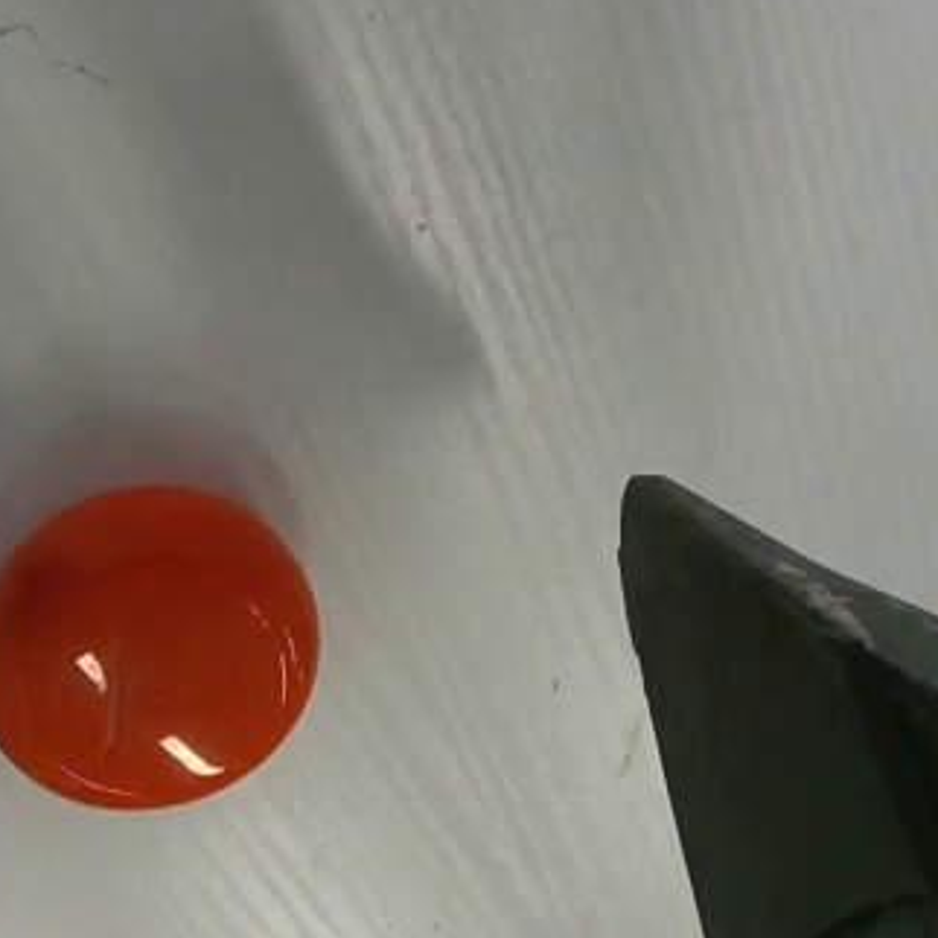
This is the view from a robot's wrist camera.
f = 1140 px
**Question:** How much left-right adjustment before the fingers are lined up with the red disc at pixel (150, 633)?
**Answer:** Left 1.9 centimeters.

